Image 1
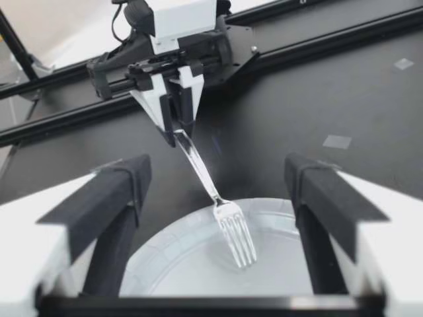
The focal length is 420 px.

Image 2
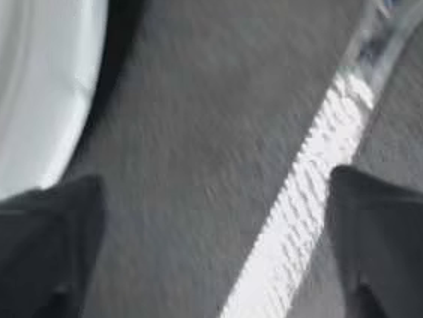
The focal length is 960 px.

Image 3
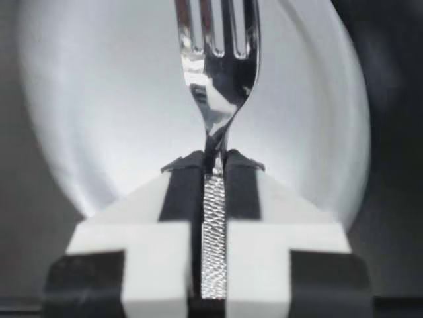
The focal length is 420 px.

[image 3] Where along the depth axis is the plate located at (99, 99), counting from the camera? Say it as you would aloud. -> thirty-three centimetres
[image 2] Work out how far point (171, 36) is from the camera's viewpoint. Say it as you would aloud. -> nineteen centimetres
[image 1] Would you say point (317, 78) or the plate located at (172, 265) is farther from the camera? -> point (317, 78)
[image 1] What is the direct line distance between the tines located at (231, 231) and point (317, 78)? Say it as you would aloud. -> twenty-nine centimetres
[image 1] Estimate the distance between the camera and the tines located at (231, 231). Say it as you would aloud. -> forty centimetres
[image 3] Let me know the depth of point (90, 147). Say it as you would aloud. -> thirty-four centimetres
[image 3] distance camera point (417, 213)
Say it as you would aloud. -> twenty-five centimetres
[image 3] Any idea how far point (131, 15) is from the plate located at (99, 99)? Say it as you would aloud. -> seven centimetres
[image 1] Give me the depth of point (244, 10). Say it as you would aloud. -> seventy-eight centimetres
